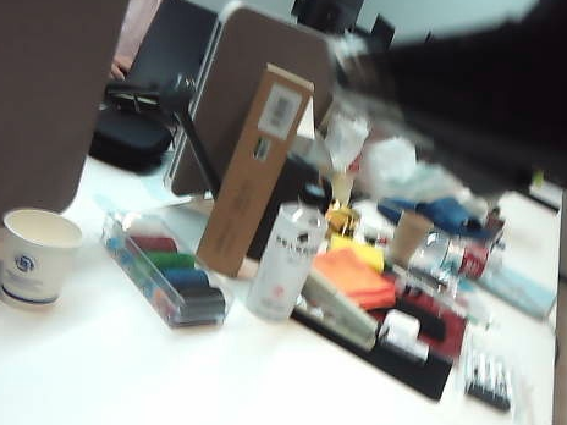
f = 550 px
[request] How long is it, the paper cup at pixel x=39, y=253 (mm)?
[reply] 98
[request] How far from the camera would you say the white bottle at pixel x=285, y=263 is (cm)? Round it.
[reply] 70
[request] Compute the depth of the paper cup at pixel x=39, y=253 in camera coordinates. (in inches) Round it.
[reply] 21
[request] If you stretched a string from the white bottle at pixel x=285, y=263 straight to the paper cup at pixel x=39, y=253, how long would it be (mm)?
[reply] 279
